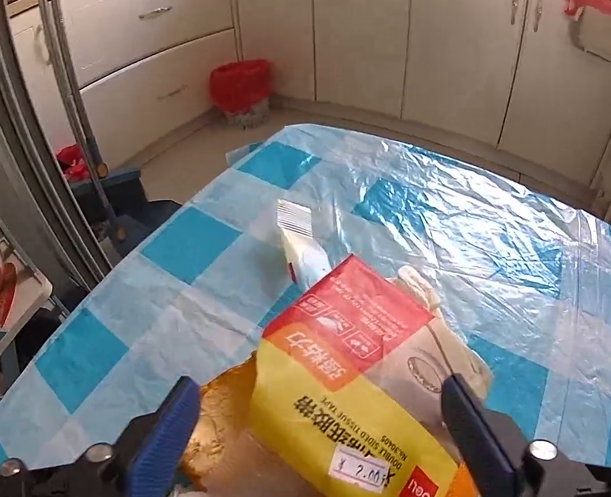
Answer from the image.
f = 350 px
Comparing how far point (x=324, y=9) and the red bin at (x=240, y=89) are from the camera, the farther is the red bin at (x=240, y=89).
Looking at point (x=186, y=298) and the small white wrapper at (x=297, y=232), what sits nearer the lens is point (x=186, y=298).
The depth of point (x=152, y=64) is 41.2 in.
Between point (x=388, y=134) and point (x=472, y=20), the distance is 21.6 in.
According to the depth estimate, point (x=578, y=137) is 33.0 in from the camera.
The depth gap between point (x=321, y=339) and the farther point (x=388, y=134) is 44.1 in.
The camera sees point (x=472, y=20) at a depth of 32.8 in.
